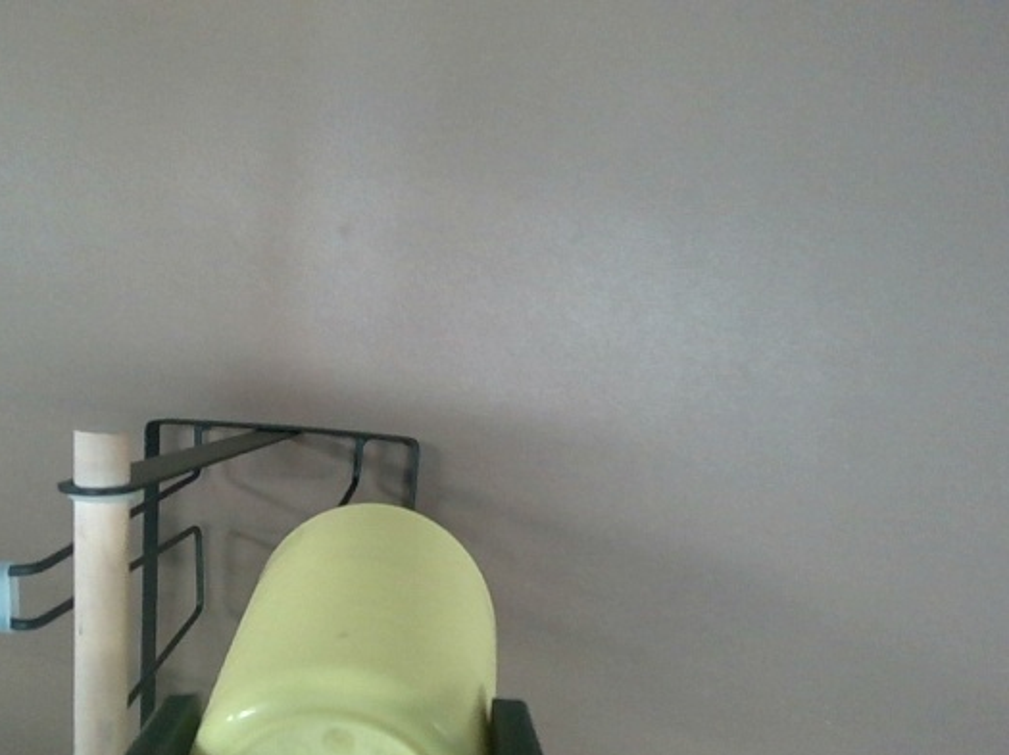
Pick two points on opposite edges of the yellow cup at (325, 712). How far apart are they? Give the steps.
True size ≈ 5.4 cm
Opposite edges: (206, 707), (488, 720)
Size in pixels = √((488 − 206)² + (720 − 707)²) = 282 px
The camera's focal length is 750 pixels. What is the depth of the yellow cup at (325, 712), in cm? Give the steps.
Distance = focal length × true size / size in pixels = 750 × 5.4 / 282 = 14.4 cm
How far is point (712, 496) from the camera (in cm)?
33.6
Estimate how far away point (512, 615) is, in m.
0.354
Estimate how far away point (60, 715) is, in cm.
39.3
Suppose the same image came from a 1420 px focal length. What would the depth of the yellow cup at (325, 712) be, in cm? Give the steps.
Distance = focal length × true size / size in pixels = 1420 × 5.4 / 282 = 27.2 cm
